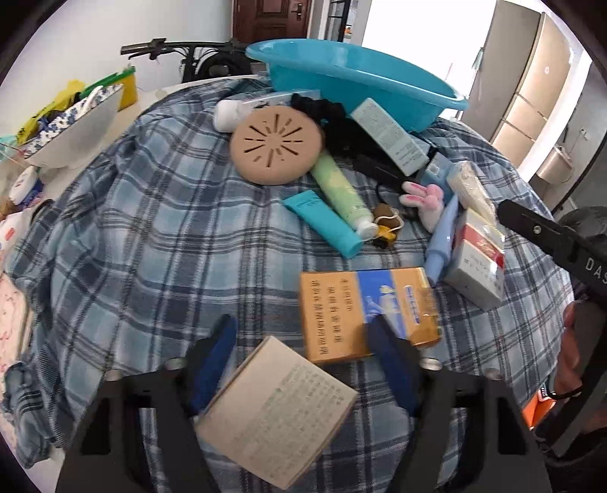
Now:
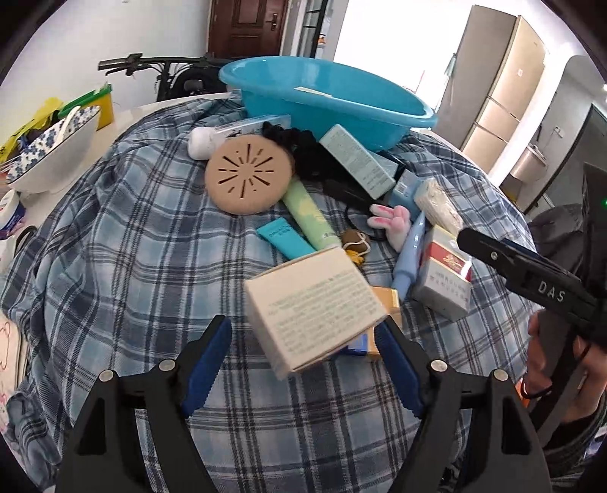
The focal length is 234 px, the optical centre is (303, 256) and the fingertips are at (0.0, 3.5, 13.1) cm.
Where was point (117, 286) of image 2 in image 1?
[130, 252]
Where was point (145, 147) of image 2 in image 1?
[169, 118]
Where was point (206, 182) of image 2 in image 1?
[232, 152]
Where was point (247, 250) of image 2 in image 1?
[272, 218]
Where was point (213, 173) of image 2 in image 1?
[239, 142]
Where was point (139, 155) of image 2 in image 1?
[162, 125]
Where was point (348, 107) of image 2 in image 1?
[380, 82]
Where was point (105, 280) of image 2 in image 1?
[117, 246]
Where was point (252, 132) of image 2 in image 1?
[280, 104]
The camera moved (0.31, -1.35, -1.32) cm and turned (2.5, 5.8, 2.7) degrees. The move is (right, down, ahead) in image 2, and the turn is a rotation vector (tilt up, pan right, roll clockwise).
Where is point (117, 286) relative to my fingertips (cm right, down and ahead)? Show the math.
Match in image 1: (130, 252)
Lens distortion: too large to triangulate
Depth ≈ 13.0 cm
Right of the camera ≈ -13.6 cm
Down from the camera ≈ 2.3 cm
Offset = (right, down, depth) - fingertips = (-13.6, 2.3, 13.0) - (0.0, 3.5, 13.1) = (-13.6, -1.2, -0.1) cm
Between the fingers? no
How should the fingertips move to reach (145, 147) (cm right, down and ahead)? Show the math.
Match in image 1: (169, 118)
Lens distortion: too large to triangulate
Depth ≈ 19.4 cm
Right of the camera ≈ -17.4 cm
Down from the camera ≈ -12.0 cm
Offset = (right, down, depth) - fingertips = (-17.4, -12.0, 19.4) - (0.0, 3.5, 13.1) = (-17.4, -15.5, 6.3) cm
Between the fingers? no
